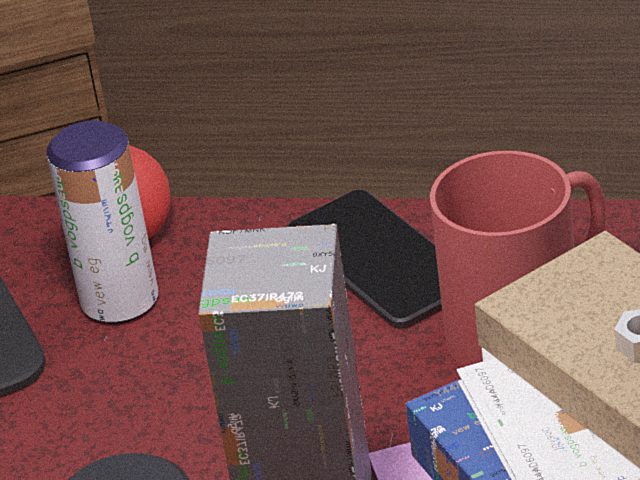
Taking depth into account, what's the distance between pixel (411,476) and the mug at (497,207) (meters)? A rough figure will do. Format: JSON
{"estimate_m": 0.2}
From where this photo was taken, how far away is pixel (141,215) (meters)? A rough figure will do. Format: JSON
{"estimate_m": 1.6}
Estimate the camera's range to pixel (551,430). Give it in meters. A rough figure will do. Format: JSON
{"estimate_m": 1.3}
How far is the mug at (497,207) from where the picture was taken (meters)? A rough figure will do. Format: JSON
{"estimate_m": 1.6}
